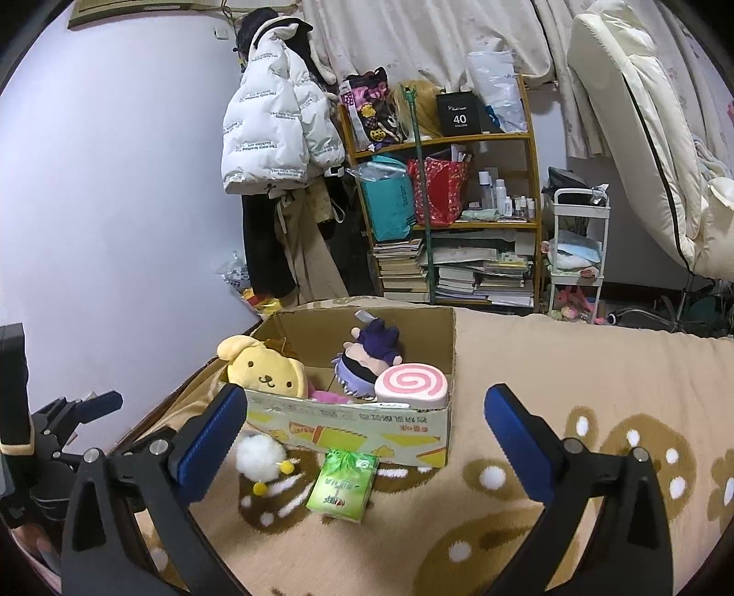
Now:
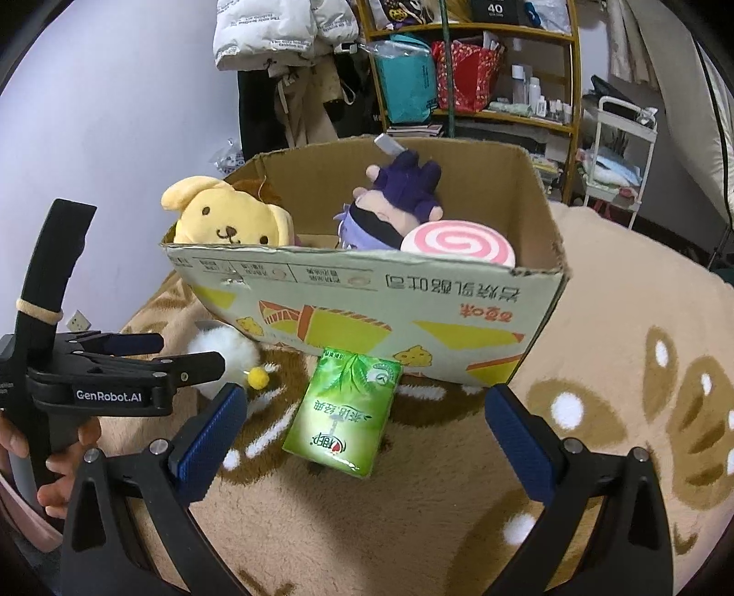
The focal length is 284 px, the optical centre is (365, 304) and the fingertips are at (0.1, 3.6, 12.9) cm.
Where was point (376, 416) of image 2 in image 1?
[362, 486]
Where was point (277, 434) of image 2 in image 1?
[300, 501]
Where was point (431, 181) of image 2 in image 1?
[392, 340]
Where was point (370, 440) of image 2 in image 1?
[359, 499]
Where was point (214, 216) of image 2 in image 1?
[256, 368]
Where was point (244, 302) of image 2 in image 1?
[278, 421]
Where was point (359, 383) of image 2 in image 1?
[351, 468]
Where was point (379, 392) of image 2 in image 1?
[363, 472]
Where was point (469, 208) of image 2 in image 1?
[423, 348]
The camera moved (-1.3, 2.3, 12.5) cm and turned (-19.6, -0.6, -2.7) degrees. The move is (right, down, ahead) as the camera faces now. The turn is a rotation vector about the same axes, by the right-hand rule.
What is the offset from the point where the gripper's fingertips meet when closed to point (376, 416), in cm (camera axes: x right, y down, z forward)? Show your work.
Match in image 1: (362, 486)
Lens distortion: too large to triangulate
Depth ~ 15.4 cm
Right of the camera ~ 0.6 cm
Down from the camera ~ 6.5 cm
Offset = (right, down, depth) - fingertips = (0.6, 6.5, 15.4) - (0.1, 3.6, 12.9) = (0.5, 2.9, 2.5) cm
If I closed now, would that point be between the fingertips? no
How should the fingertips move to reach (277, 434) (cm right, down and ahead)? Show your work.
Match in image 1: (300, 501)
Lens distortion: too large to triangulate
Depth ~ 18.2 cm
Right of the camera ~ -6.3 cm
Down from the camera ~ 9.4 cm
Offset = (right, down, depth) - fingertips = (-6.3, 9.4, 18.2) - (0.1, 3.6, 12.9) = (-6.4, 5.8, 5.3) cm
If I closed now, would that point be between the fingertips? no
